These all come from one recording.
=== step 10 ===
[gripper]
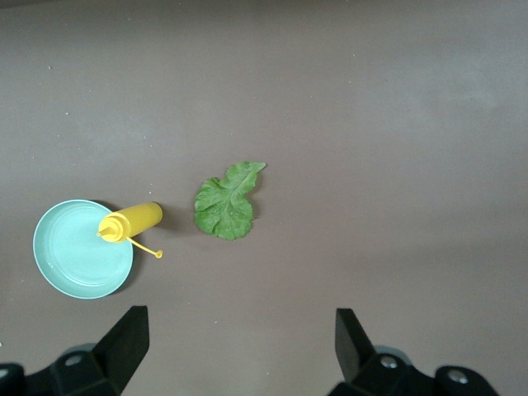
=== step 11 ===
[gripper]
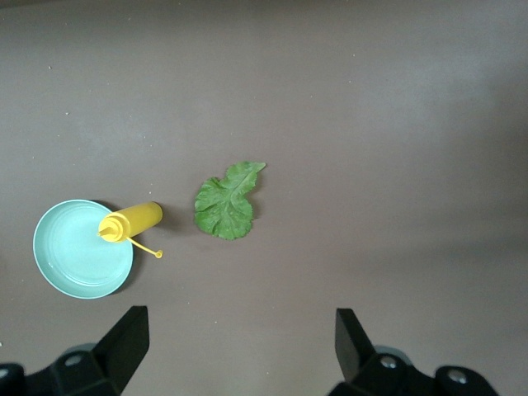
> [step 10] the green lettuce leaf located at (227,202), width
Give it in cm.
10
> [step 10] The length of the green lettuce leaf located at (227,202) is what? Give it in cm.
14
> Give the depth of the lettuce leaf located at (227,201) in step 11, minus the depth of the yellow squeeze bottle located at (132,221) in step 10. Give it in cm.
10
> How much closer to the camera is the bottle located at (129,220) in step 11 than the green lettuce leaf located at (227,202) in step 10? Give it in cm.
11
